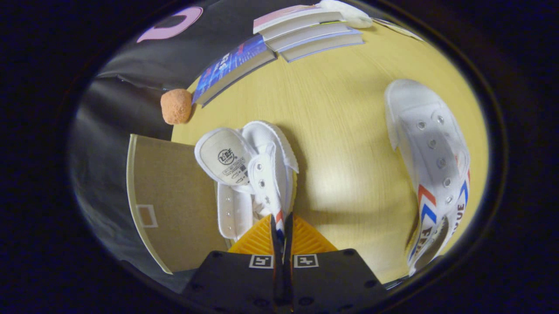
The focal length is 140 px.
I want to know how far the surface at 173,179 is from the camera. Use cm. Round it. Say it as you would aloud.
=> Eighteen centimetres.
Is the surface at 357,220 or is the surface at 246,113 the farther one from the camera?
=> The surface at 246,113.
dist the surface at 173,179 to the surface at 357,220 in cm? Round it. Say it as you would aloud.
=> Twenty-eight centimetres.
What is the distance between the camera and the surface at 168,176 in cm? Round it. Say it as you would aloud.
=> Eighteen centimetres.
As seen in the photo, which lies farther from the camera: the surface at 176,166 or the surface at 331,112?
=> The surface at 176,166.
